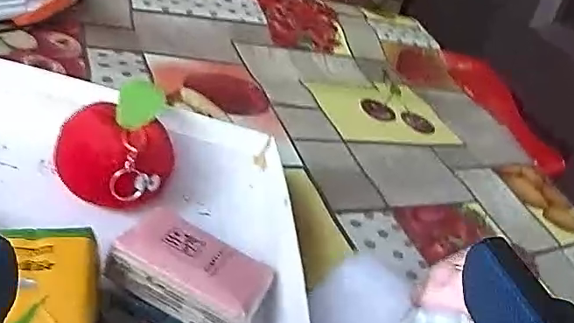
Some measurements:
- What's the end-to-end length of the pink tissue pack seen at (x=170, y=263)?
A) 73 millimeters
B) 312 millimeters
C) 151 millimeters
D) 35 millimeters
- A) 73 millimeters
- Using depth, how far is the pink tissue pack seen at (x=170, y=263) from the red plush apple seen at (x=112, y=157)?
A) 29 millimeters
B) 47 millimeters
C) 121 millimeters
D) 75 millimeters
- D) 75 millimeters
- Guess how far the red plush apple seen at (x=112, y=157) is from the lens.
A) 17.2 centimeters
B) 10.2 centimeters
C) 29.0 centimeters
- C) 29.0 centimeters
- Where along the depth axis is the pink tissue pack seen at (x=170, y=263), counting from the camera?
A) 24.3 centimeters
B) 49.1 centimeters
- A) 24.3 centimeters
